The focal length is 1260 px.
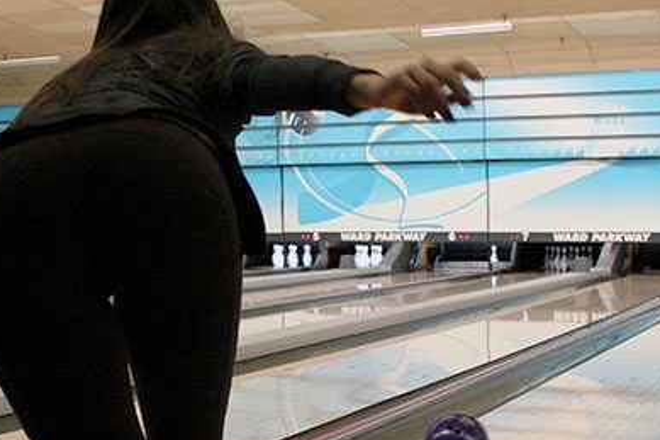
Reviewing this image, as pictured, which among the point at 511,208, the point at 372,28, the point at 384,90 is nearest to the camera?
the point at 384,90

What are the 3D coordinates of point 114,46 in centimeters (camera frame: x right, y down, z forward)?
(-23, -19, 135)

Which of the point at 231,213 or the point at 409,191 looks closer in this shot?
the point at 231,213

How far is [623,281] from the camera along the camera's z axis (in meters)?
11.1

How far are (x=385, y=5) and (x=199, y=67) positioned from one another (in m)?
8.20

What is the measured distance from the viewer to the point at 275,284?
10431mm

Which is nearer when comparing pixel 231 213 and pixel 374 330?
pixel 231 213

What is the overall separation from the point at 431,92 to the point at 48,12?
8.41 m

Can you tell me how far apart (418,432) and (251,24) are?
6.58 metres

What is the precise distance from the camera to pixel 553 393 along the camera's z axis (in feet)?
15.8

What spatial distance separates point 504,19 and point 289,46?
2189 millimetres

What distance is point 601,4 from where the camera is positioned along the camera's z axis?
9.19 metres

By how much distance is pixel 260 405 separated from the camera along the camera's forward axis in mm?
4346

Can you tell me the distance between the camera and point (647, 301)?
8.95 meters

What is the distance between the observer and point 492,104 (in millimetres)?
12294

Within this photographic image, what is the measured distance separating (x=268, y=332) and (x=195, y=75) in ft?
17.0

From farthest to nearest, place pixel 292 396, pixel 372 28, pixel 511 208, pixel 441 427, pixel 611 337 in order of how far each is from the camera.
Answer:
pixel 511 208
pixel 372 28
pixel 611 337
pixel 292 396
pixel 441 427

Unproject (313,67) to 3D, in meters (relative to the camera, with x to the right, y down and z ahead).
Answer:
(-0.02, -0.14, 1.20)

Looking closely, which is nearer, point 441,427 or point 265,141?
point 441,427

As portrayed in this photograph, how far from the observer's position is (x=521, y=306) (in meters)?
8.65

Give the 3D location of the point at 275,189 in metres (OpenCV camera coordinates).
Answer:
(-0.57, -0.32, 13.13)

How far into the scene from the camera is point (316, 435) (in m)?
3.73

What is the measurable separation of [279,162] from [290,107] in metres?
11.9
